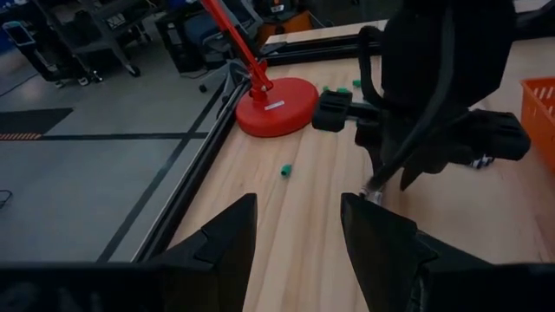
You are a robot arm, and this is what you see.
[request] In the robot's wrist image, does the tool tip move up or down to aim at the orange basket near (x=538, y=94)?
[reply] up
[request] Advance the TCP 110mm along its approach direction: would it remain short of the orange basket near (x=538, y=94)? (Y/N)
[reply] Y
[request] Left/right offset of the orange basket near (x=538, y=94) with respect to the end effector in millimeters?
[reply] right by 297mm
